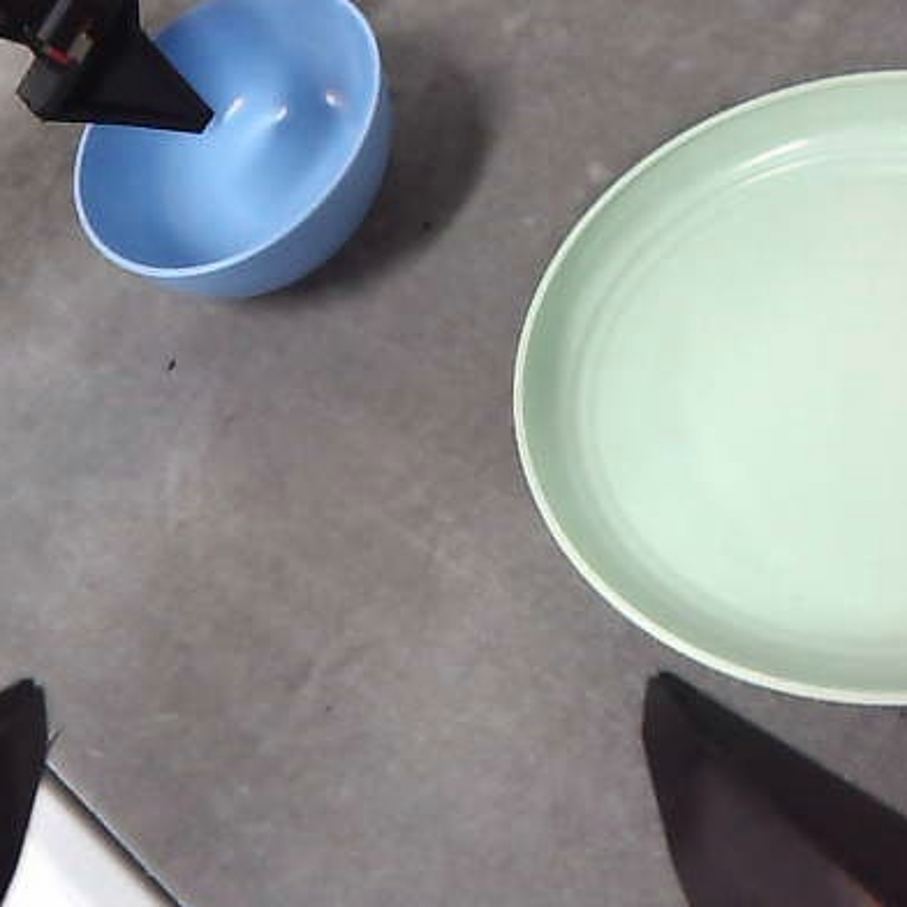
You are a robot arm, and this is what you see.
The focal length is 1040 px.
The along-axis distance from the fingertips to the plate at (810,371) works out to 21.2 cm.
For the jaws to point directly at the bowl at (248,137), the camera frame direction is up.
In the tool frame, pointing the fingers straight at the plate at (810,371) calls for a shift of 14.6 cm right and 2.1 cm down.
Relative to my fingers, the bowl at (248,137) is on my left.
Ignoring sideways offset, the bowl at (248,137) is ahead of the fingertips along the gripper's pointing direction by 37.5 cm.
